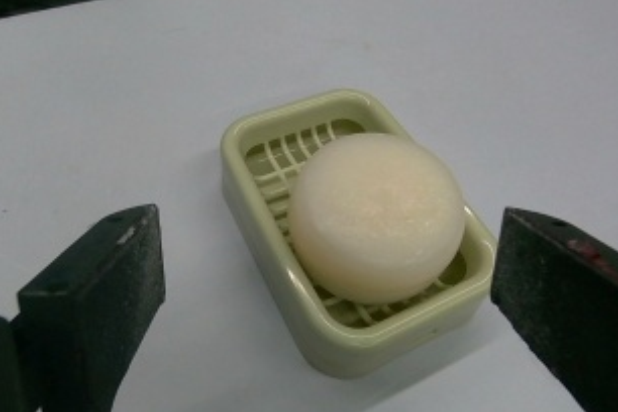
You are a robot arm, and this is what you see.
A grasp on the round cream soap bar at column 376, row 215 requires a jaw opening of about 6.4 cm.
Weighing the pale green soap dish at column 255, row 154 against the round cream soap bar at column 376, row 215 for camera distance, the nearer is the round cream soap bar.
